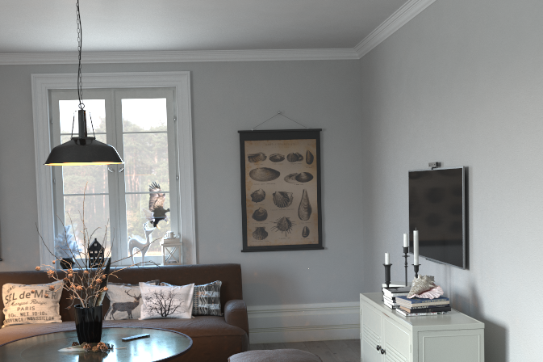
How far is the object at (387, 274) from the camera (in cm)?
446.5
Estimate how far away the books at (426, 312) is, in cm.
404.2
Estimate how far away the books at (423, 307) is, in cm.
403.1
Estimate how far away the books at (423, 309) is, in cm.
403.4
